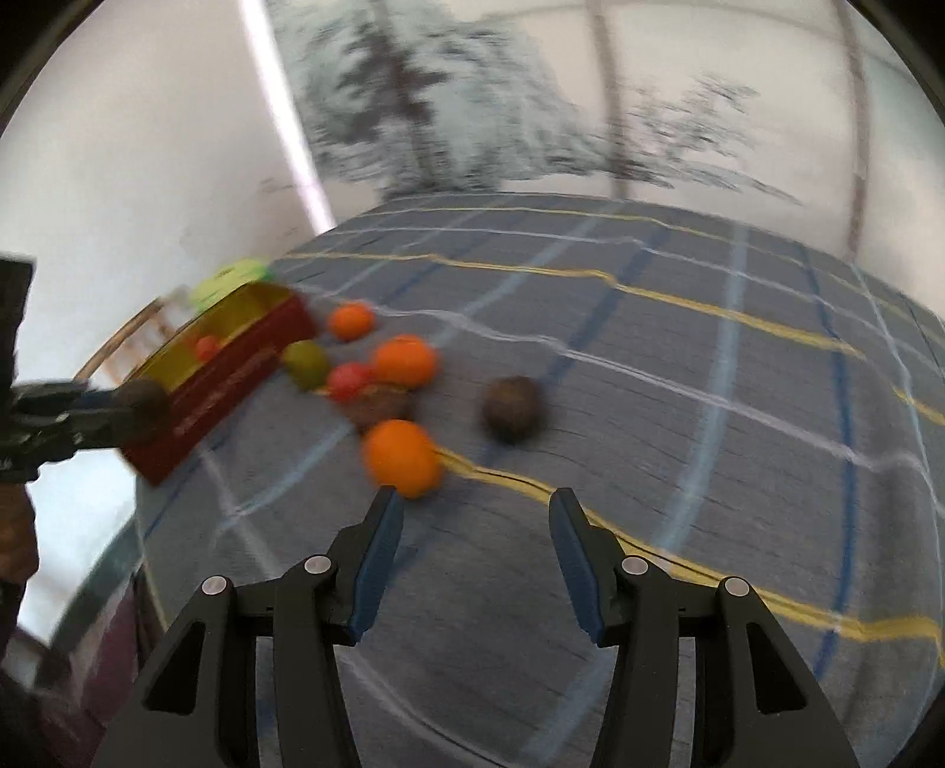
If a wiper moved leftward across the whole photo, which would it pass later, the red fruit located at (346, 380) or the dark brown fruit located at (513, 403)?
the red fruit
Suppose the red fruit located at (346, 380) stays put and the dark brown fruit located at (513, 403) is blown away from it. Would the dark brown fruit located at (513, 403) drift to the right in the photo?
yes
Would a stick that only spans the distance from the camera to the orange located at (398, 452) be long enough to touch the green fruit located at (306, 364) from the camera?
no
